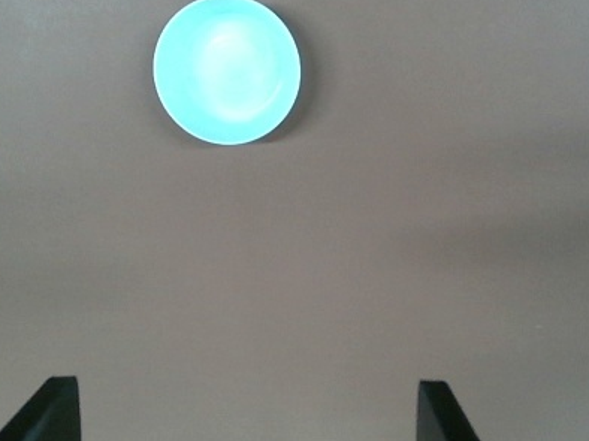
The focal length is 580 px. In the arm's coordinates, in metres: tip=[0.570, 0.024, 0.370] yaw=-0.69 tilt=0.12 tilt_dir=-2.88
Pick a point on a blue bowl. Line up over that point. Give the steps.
Blue bowl: at (226, 69)
Spot straight below the gripper: (305, 161)
Error right in the image ≈ -0.067 m
Error up in the image ≈ 0.083 m
Image right, in the arm's axes = (cos(yaw), sin(yaw)) = (cos(-0.69), sin(-0.69)) = (0.771, -0.637)
Image up, in the arm's axes = (-sin(yaw), cos(yaw)) = (0.637, 0.771)
Move = error right × image right + error up × image up = -0.067 × (0.771, -0.637) + 0.083 × (0.637, 0.771) = (0.001, 0.107) m
New position = tip + move = (0.570, 0.024) + (0.001, 0.107) = (0.571, 0.131) m
Distance to move = √(0.001² + 0.107²) = 0.107 m
Lined up to begin with (within 0.02 m)? 0.107 ≥ 0.02, so no
